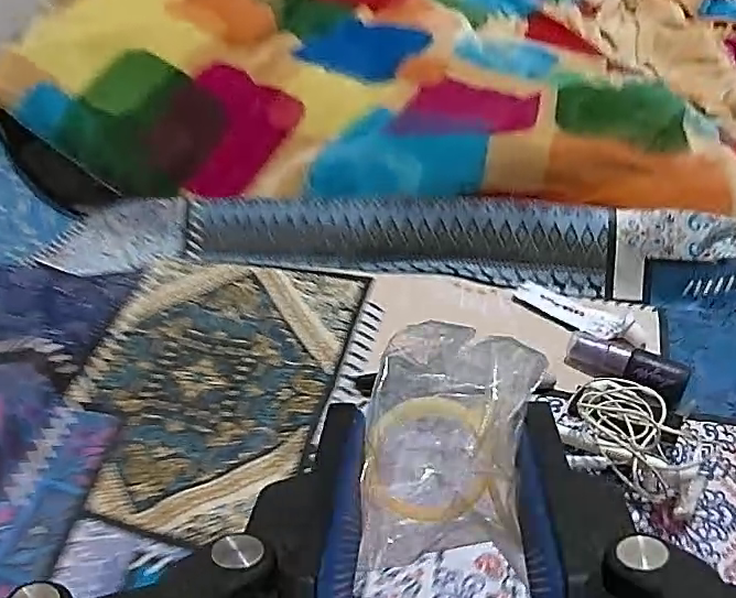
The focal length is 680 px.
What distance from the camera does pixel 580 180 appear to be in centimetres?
55.2

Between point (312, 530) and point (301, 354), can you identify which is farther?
point (301, 354)

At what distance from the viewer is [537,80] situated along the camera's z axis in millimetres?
715

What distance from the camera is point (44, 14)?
0.720 metres

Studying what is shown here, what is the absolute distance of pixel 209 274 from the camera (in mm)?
499

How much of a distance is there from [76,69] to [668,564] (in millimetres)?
722

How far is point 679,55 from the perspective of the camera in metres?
0.946

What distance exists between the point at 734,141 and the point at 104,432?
0.681 meters

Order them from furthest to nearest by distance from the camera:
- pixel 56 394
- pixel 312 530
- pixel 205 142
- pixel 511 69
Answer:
pixel 511 69 → pixel 205 142 → pixel 56 394 → pixel 312 530

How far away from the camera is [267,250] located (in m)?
0.613

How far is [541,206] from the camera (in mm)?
551

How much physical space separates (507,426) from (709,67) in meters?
1.040

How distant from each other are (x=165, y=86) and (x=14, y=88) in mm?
183

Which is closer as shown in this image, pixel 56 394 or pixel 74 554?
pixel 74 554

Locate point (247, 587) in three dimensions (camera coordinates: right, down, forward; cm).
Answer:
(-1.5, 3.4, 7.5)

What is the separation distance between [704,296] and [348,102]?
1.292 ft

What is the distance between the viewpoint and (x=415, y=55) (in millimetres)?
746

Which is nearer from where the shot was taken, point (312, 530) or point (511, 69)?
point (312, 530)

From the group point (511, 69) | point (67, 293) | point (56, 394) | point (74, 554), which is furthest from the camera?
point (511, 69)

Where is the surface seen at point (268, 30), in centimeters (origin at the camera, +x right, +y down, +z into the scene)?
(-12.2, -31.0, 74.1)

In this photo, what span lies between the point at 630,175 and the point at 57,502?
0.511m

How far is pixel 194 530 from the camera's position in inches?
13.70

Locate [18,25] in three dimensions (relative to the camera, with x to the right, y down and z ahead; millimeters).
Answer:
(-900, -661, 1442)
